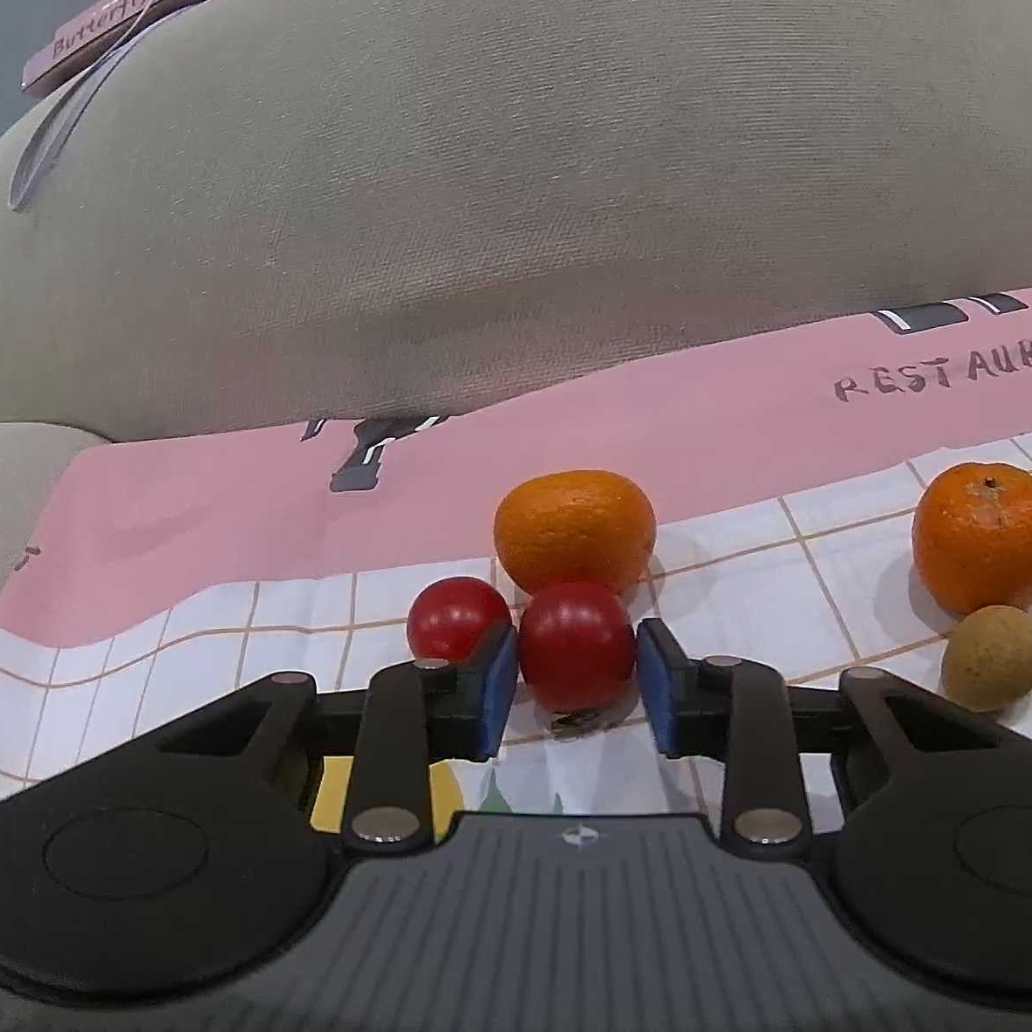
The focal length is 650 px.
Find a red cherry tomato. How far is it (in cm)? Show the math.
Location: (456, 608)
Opposite edges: (411, 651), (490, 585)
Size in the image = √((490 − 411)² + (651 − 585)²) = 103 px
Physical size ≈ 2.8 cm
Distance from the camera = focal length × physical size ÷ size in the image = 650 × 2.8 ÷ 103 = 17.7 cm
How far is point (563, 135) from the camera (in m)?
0.28
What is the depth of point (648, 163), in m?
0.28
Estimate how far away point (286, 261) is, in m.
0.29
